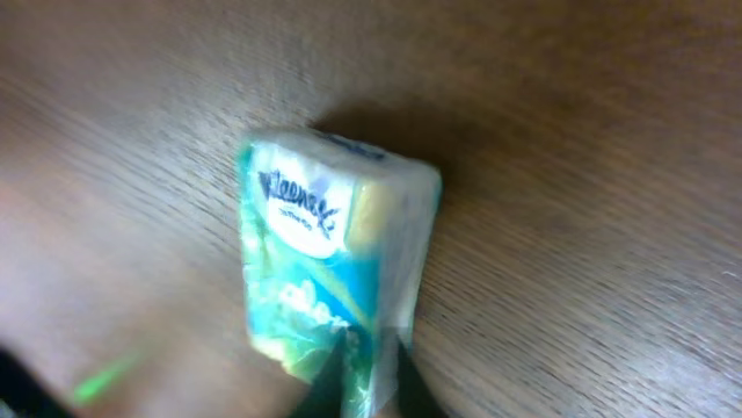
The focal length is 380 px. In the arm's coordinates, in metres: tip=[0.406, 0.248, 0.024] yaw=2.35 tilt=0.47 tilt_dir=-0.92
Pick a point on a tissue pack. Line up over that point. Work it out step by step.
Tissue pack: pixel (331, 273)
Going straight down, the gripper lands at: (366, 346)
Offset right in the image ~ -0.004 m
Offset up in the image ~ 0.025 m
Image right, in the arm's axes = (cos(yaw), sin(yaw)) = (cos(2.35), sin(2.35)) = (-0.703, 0.711)
Image up, in the arm's axes = (-sin(yaw), cos(yaw)) = (-0.711, -0.703)
Move = offset right * image right + offset up * image up = -0.004 * (-0.703, 0.711) + 0.025 * (-0.711, -0.703) = (-0.015, -0.020) m
Target = tip + move = (0.406, 0.248) + (-0.015, -0.020) = (0.391, 0.228) m
Length of the move = sqrt((-0.015)**2 + (-0.020)**2) = 0.025 m
Lined up before moving (within 0.02 m)? 0.025 >= 0.02, so no
